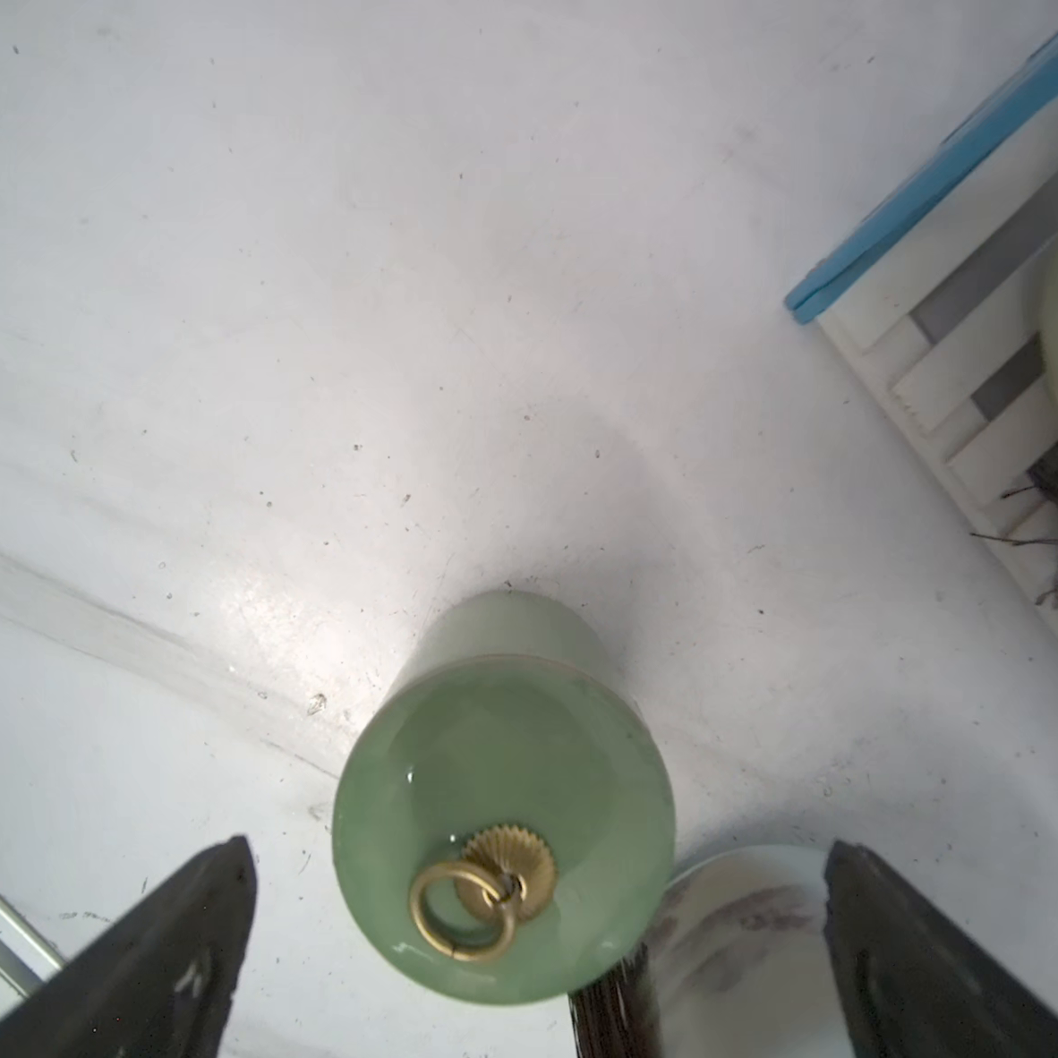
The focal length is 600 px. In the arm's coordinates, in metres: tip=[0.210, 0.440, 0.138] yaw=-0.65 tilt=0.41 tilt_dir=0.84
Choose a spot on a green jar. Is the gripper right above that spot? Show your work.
Green jar: pixel (504, 740)
Where the gripper would land: (538, 791)
Offset right in the picture ≈ -0.007 m
Offset up in the picture ≈ 0.010 m
Picture right, in the arm's axes = (cos(yaw), sin(yaw)) = (cos(-0.65), sin(-0.65)) = (0.796, -0.605)
Picture up, in the arm's axes = (-sin(yaw), cos(yaw)) = (0.605, 0.796)
Move = offset right · picture right + offset up · picture up = -0.007 · (0.796, -0.605) + 0.010 · (0.605, 0.796) = (0.000, 0.012) m
Goal = tip + move = (0.210, 0.440) + (0.000, 0.012) = (0.210, 0.452) m
Length of the move = √(0.000² + 0.012²) = 0.012 m
Lined up (within 0.02 m)? 0.012 < 0.02, so yes
